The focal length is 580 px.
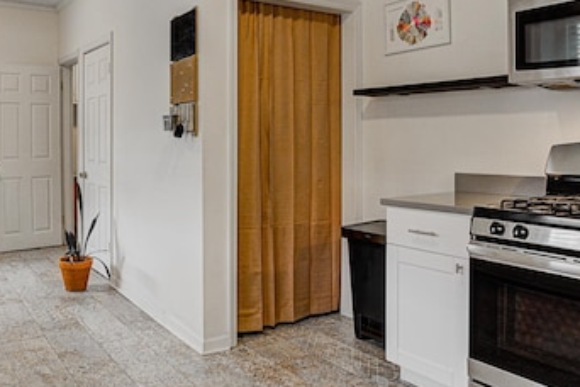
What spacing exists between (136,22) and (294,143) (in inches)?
58.0

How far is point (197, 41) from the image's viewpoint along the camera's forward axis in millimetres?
3195

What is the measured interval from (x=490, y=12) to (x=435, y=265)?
1.38m

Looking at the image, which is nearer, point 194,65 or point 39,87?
point 194,65

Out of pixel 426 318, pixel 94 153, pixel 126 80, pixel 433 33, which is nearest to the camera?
pixel 426 318

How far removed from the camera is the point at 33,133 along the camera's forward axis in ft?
19.3

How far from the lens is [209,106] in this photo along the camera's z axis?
10.6 feet

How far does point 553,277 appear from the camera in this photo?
2.21m

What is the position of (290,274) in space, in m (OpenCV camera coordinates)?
(-0.01, 0.51, 3.80)

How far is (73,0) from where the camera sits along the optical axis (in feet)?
17.9

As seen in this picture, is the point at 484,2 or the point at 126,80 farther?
the point at 126,80

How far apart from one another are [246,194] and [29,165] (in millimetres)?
3383

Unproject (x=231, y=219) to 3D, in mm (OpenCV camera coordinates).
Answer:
(-346, 147, 3374)

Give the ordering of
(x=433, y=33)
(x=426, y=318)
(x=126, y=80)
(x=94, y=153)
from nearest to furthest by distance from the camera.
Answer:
1. (x=426, y=318)
2. (x=433, y=33)
3. (x=126, y=80)
4. (x=94, y=153)

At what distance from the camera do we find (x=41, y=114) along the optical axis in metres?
5.93

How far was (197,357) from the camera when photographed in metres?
3.25

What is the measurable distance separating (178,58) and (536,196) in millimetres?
2035

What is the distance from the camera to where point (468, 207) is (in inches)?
103

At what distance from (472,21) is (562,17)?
806 millimetres

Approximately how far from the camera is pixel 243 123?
3558 millimetres

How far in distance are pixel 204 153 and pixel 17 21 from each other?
3852mm

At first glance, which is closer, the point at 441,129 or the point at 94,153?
the point at 441,129

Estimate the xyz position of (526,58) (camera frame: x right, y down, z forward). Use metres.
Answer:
(1.01, -0.59, 2.60)
